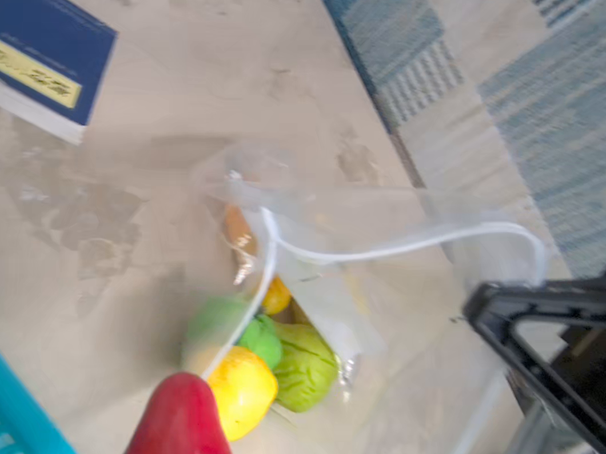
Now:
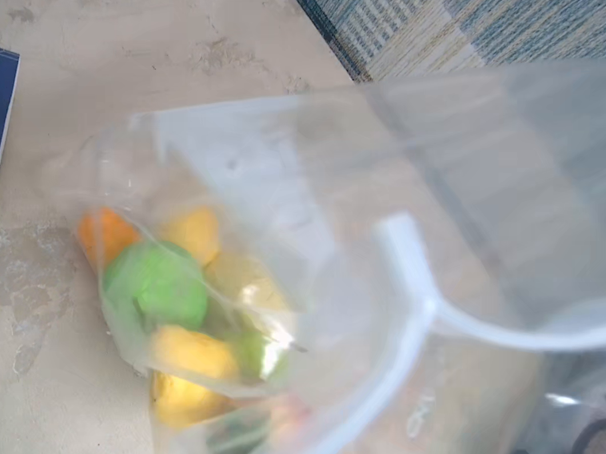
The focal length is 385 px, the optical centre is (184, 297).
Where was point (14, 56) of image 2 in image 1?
[113, 32]
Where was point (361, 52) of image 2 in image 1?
[395, 114]
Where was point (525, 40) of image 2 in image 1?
[544, 133]
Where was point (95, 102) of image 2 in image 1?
[174, 92]
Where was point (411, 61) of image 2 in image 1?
[440, 131]
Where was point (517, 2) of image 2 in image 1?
[542, 99]
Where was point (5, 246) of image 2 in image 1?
[81, 196]
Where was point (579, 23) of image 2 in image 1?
[592, 128]
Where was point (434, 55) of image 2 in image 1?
[461, 129]
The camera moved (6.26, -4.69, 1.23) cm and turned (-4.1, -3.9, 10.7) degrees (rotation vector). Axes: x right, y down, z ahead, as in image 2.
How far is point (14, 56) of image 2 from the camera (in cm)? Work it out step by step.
Same point in image 1: (113, 32)
Lens distortion: small, but non-square pixels can throw off triangulation
Depth by eye ≈ 34.1 cm
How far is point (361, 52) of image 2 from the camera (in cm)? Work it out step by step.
Same point in image 1: (395, 114)
Lens distortion: small, but non-square pixels can throw off triangulation
Depth by eye ≈ 56.5 cm
